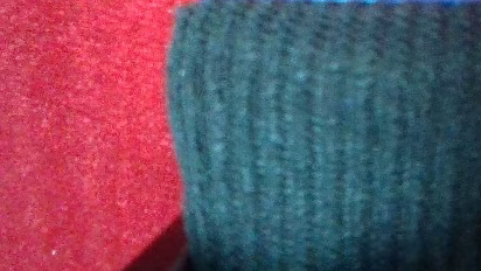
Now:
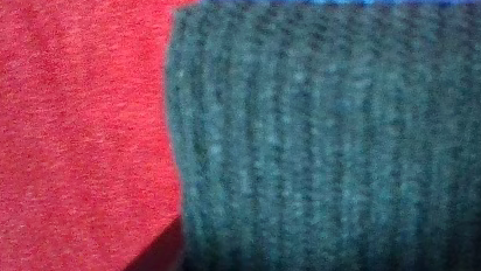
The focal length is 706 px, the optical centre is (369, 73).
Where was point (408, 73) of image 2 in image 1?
moved
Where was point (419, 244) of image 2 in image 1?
moved
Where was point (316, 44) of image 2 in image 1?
moved
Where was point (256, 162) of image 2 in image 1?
moved
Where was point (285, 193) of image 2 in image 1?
moved
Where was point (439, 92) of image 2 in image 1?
moved
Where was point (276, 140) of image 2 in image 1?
moved
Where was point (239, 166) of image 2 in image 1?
moved
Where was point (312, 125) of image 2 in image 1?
moved
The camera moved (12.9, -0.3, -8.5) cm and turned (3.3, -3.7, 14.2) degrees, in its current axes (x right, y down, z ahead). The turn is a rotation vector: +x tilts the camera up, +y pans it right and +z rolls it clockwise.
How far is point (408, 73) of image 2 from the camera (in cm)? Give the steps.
Match in image 1: it moved, so can't triangulate
Depth ≈ 7.7 cm
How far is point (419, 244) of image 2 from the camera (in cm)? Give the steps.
Match in image 1: it moved, so can't triangulate
Depth ≈ 8.4 cm
